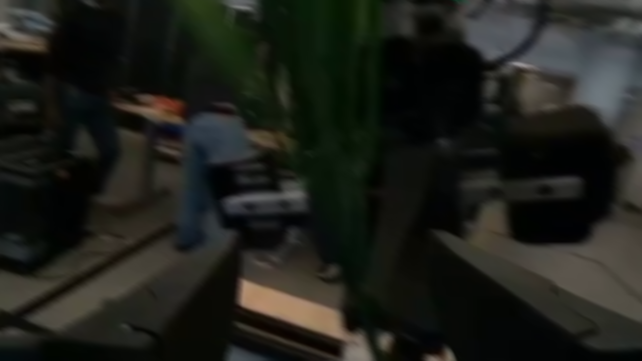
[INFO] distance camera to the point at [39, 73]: 3.32m
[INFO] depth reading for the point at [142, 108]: 2.98m
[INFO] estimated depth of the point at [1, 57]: 2.99m
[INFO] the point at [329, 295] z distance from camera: 2.60m
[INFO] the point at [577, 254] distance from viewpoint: 4.01m
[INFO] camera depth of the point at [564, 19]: 4.63m
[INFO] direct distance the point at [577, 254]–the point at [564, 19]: 2.47m
